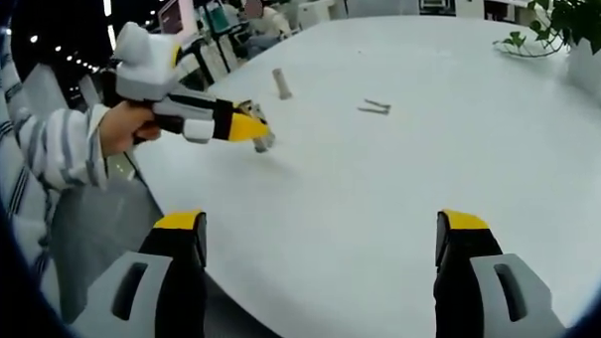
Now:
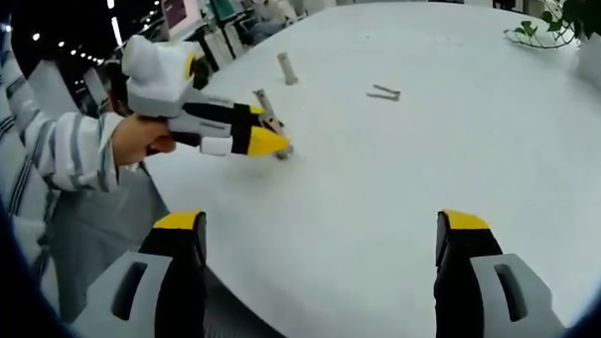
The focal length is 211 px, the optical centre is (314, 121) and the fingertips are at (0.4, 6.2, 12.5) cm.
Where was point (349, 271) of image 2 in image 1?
[344, 274]
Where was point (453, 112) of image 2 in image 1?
[442, 123]
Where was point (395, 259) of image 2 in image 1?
[391, 263]
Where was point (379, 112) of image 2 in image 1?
[371, 125]
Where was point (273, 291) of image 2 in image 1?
[271, 293]
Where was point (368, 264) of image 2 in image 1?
[363, 268]
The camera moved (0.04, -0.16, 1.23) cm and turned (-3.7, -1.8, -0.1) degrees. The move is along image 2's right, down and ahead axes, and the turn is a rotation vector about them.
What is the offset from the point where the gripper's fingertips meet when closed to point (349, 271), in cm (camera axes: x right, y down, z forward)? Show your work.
In image 1: (344, 274)
Lens distortion: too large to triangulate
Depth: about 13.8 cm
Right of the camera: about 2.8 cm
Down from the camera: about 12.2 cm
Offset = (right, down, depth) - fingertips = (2.8, 12.2, 13.8) - (0.4, 6.2, 12.5) = (2.4, 6.0, 1.3) cm
Between the fingers? no
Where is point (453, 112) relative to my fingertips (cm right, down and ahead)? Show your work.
In image 1: (442, 123)
Lens distortion: too large to triangulate
Depth: about 23.9 cm
Right of the camera: about 18.6 cm
Down from the camera: about -1.1 cm
Offset = (right, down, depth) - fingertips = (18.6, -1.1, 23.9) - (0.4, 6.2, 12.5) = (18.2, -7.3, 11.4) cm
Between the fingers? no
